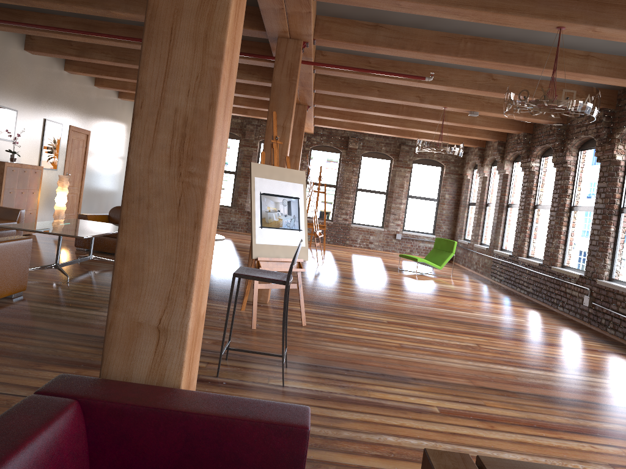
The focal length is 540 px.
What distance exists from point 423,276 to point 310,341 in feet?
21.7

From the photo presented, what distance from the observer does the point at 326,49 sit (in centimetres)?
763

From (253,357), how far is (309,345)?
0.69 m

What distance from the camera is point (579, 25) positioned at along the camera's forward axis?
189 inches

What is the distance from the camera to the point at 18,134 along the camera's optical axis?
8892mm

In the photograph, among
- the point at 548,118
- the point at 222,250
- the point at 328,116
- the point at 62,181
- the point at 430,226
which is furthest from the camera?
the point at 430,226

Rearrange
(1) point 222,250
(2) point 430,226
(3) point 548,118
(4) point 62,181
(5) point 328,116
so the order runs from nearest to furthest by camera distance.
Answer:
(3) point 548,118 → (4) point 62,181 → (1) point 222,250 → (5) point 328,116 → (2) point 430,226

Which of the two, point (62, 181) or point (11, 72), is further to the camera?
point (62, 181)

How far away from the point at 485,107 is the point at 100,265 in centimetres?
657

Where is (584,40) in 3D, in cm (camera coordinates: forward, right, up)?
(590, 296, 184)

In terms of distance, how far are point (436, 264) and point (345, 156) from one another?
509 cm

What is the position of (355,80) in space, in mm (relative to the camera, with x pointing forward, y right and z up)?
(9160, 719, 2188)

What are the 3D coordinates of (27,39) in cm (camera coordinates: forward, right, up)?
(916, -483, 287)

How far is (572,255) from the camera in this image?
8.82 meters

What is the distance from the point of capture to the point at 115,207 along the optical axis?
355 inches

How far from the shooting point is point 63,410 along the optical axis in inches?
61.4

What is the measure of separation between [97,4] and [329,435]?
548 cm

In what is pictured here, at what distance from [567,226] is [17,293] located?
26.6 ft

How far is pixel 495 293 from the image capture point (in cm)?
995

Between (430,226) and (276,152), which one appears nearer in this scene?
(276,152)

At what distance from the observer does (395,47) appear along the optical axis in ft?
20.4

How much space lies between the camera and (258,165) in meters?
5.37

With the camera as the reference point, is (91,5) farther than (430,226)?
No
